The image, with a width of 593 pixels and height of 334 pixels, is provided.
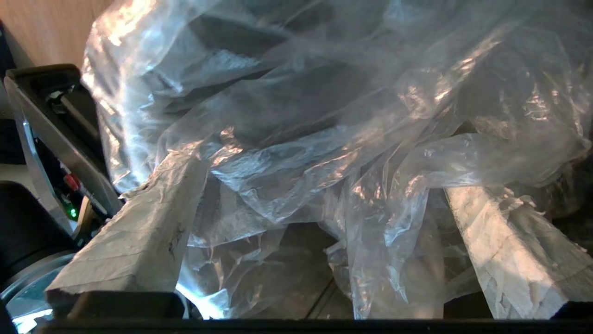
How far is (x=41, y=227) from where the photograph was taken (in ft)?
1.448

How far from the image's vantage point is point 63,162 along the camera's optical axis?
0.443 metres

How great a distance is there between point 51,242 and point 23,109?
204 mm

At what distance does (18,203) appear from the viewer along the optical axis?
1.478ft

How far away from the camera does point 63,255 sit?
42.4cm

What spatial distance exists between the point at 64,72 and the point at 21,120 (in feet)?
0.432

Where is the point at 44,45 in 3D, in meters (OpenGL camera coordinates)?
(-0.821, 0.395, -0.960)

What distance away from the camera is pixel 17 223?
0.426 m

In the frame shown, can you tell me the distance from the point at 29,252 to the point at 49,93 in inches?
8.78

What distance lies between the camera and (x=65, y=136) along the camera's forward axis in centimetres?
38.7

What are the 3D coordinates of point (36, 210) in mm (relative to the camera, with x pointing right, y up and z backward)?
(-409, -66, -463)

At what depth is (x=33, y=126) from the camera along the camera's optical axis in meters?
0.456

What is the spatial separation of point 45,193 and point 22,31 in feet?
2.405

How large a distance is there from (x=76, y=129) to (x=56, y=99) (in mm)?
63

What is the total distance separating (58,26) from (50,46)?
148 millimetres

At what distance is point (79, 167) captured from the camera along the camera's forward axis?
15.96 inches

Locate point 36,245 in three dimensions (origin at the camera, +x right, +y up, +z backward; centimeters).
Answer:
(-36.7, -10.9, -41.7)

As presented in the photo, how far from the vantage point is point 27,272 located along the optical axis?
39.3 centimetres
